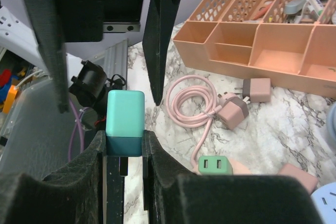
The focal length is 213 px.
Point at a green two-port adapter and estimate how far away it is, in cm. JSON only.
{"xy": [215, 165], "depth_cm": 29.3}
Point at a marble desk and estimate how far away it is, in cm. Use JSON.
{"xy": [280, 131], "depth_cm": 34.4}
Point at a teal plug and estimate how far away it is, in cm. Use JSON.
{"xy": [125, 112], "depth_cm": 14.3}
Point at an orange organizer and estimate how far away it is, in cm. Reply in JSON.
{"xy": [260, 48], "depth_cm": 40.1}
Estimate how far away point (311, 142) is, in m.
0.314
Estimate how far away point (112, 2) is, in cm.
19.1
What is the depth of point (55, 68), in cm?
14.5
